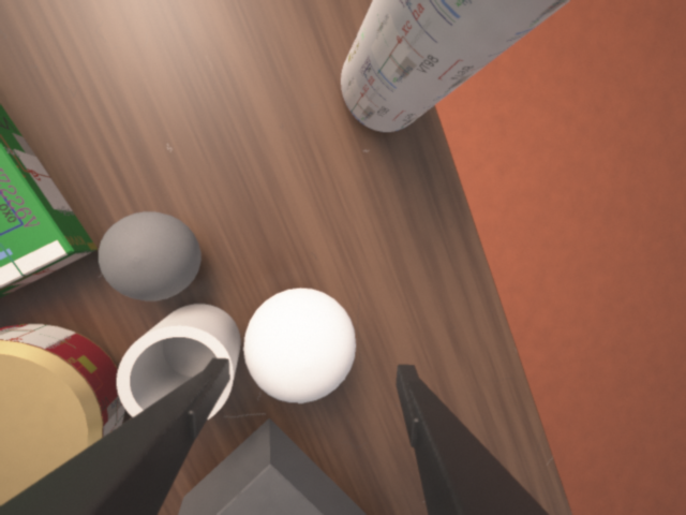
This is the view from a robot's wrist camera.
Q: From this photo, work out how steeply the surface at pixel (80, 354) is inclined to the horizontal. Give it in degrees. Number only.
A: 90
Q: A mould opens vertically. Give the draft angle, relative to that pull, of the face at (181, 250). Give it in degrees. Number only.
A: 39
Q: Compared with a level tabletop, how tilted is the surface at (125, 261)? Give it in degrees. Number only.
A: 11
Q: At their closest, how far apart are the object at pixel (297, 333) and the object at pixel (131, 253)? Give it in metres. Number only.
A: 0.03
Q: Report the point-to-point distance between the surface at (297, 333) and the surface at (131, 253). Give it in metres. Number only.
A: 0.08
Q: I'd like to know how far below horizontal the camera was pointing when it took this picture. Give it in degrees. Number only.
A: 77
